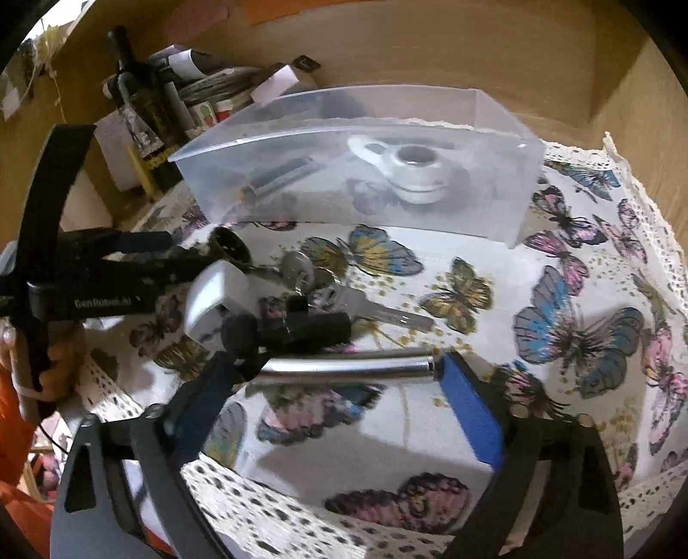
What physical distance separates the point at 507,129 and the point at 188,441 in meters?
0.239

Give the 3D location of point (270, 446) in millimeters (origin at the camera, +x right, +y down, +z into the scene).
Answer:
(-30, 71, 99)

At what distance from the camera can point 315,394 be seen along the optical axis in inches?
4.48

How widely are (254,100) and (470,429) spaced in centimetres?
40.8

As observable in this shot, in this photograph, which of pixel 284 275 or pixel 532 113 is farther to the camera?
pixel 532 113

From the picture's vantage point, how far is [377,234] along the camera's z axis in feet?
0.563

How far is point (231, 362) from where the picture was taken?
104mm

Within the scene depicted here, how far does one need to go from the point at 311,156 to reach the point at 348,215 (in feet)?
0.161

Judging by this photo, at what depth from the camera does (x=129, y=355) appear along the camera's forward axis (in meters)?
0.139

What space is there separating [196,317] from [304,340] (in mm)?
54

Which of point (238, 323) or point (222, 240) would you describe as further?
point (222, 240)

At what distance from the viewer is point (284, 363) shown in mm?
111

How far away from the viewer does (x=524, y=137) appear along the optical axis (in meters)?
0.095

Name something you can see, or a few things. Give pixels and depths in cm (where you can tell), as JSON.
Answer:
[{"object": "metal tube", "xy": [348, 367], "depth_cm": 10.7}, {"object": "clear box", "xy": [356, 189]}, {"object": "butterfly cloth", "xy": [494, 301], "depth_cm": 12.8}]

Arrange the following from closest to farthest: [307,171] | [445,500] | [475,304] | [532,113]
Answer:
[445,500]
[475,304]
[307,171]
[532,113]

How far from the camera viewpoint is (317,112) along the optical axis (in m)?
0.267

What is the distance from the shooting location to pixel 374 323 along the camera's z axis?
0.436 feet

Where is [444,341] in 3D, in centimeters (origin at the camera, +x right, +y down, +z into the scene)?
(5.2, 2.8, 12.0)
